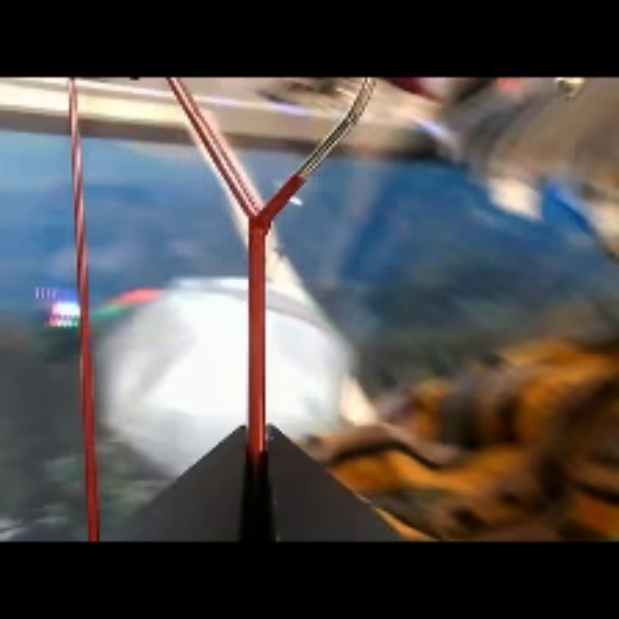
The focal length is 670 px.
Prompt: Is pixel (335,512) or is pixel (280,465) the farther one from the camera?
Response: pixel (280,465)

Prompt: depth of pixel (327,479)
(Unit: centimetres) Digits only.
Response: 11.8

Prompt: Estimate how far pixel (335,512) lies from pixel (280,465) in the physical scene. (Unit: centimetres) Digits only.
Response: 2.4

